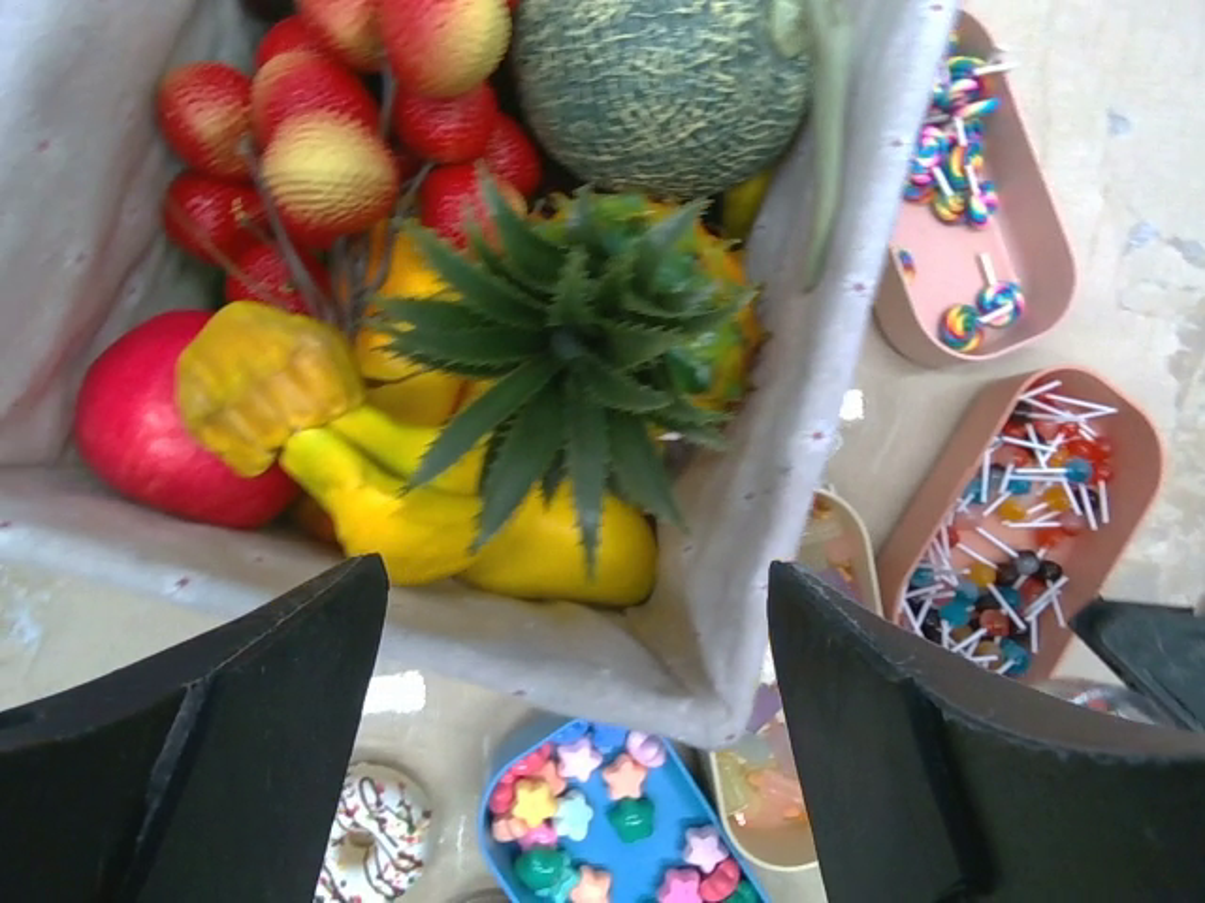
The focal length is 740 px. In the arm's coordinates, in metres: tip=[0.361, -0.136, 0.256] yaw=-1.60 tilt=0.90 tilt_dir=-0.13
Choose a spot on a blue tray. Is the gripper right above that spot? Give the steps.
Blue tray: pixel (637, 866)
Going straight down, the gripper lands at: (537, 533)
Error right in the picture ≈ 0.057 m
Error up in the picture ≈ -0.178 m
Picture right, in the arm's axes = (cos(yaw), sin(yaw)) = (cos(-1.60), sin(-1.60)) = (-0.029, -1.000)
Picture up, in the arm's axes = (-sin(yaw), cos(yaw)) = (1.000, -0.029)
Move = error right × picture right + error up × picture up = 0.057 × (-0.029, -1.000) + (-0.178) × (1.000, -0.029) = (-0.180, -0.052) m
New position = tip + move = (0.361, -0.136) + (-0.180, -0.052) = (0.181, -0.188) m
Length of the move = √((-0.180)² + (-0.052)²) = 0.187 m
Lined up (within 0.02 m)? 0.187 ≥ 0.02, so no
